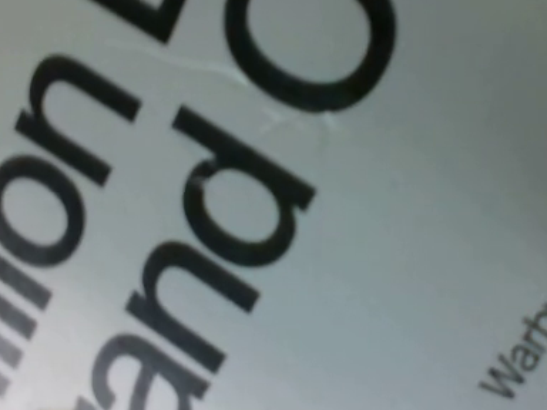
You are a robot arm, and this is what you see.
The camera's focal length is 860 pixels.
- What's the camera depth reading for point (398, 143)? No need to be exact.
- 5 inches
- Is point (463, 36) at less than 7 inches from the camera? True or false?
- True
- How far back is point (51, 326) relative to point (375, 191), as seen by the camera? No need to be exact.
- 1 inch
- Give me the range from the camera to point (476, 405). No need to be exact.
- 5 inches
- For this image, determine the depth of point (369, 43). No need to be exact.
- 5 inches
